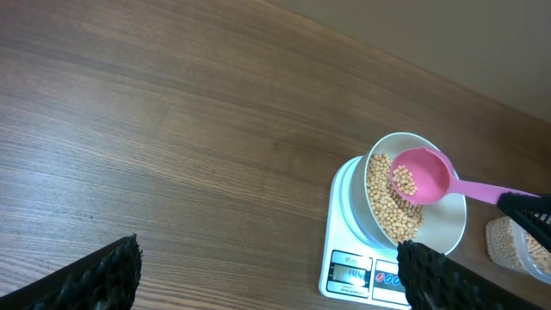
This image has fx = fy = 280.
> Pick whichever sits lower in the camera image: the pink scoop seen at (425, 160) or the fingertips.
The fingertips
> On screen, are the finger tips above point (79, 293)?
Yes
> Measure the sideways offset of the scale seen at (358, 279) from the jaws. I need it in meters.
Right 0.115 meters
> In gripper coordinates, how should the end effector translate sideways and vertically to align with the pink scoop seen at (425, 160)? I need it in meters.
Right 0.195 meters, then down 0.093 meters
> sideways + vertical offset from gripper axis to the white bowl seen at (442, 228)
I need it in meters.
Right 0.235 meters, then down 0.192 meters
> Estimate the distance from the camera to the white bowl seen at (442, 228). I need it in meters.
0.390 meters
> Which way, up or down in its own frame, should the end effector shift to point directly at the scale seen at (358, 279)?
Down
